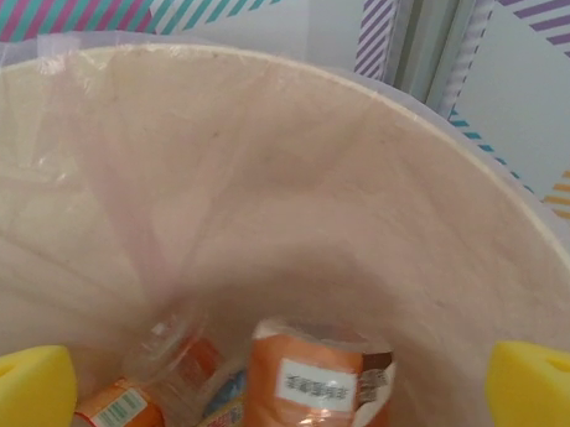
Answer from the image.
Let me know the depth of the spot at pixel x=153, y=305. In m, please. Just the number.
0.316

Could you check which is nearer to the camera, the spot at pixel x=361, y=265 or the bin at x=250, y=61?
bin at x=250, y=61

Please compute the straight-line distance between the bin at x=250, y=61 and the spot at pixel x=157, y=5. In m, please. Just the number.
0.089

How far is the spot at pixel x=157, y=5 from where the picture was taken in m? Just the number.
0.230

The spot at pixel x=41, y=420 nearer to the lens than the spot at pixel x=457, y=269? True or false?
True.

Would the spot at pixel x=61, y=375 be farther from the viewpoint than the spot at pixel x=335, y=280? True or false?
False.

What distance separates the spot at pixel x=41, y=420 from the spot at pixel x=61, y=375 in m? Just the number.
0.009

